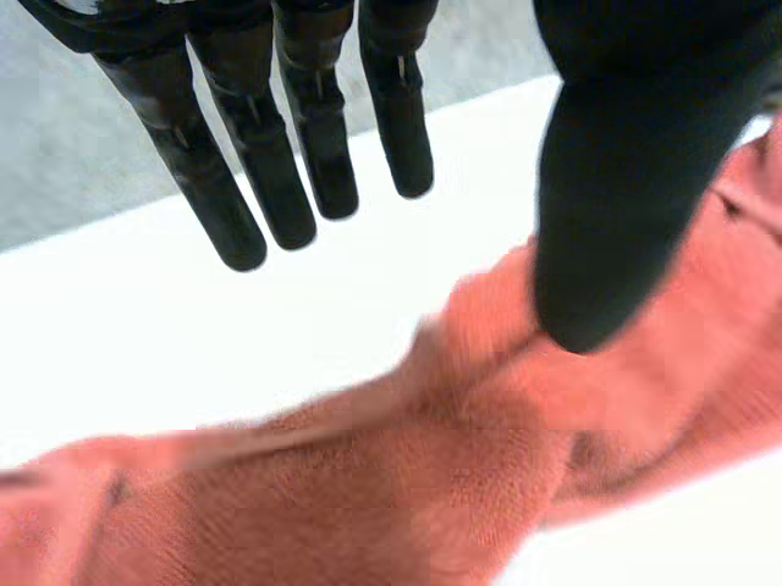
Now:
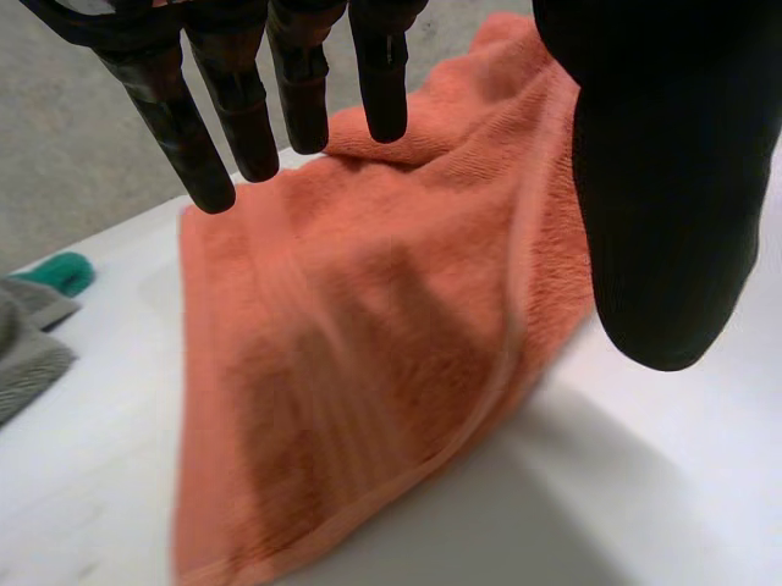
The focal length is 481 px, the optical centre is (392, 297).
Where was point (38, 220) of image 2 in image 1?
out of view
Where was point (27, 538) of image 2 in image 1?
out of view
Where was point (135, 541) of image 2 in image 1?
out of view
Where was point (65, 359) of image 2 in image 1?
out of view
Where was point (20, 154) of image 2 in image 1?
out of view
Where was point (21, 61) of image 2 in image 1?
out of view
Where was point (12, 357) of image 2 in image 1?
out of view
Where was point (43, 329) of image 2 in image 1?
out of view
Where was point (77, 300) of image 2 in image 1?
out of view
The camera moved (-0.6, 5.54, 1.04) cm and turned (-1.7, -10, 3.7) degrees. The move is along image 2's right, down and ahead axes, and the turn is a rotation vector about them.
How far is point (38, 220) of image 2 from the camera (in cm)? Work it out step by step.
Same point in image 1: out of view, so can't triangulate
Depth: about 61.3 cm
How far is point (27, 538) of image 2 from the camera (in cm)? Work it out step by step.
Same point in image 1: out of view, so can't triangulate
Depth: about 17.1 cm
